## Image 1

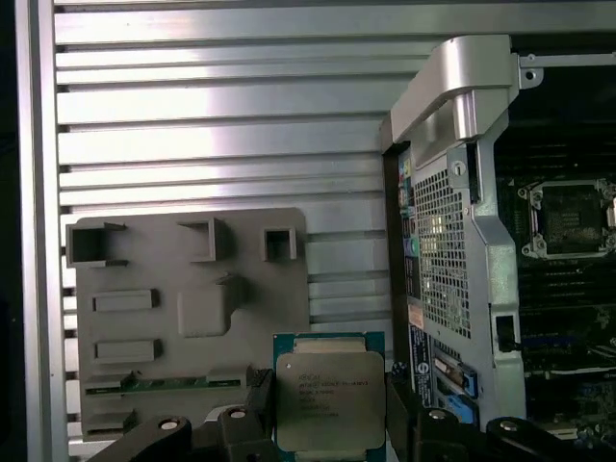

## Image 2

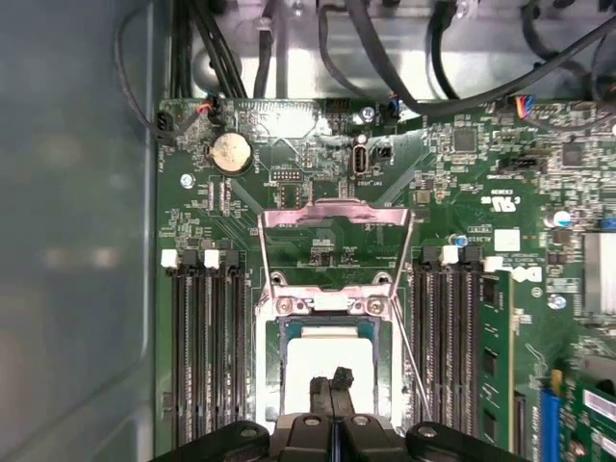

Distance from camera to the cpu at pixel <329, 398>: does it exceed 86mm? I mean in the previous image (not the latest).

yes

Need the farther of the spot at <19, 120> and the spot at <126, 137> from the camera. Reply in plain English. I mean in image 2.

The spot at <126, 137> is the farther one.

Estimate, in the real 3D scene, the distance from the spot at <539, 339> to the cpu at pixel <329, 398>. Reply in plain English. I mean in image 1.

It comes to 299mm.

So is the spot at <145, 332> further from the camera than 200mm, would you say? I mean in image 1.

yes

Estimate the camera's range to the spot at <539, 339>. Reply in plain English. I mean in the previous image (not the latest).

Estimated at 357mm.

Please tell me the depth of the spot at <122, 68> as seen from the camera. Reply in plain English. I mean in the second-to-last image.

373mm.

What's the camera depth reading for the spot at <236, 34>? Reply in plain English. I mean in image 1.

Depth: 376mm.

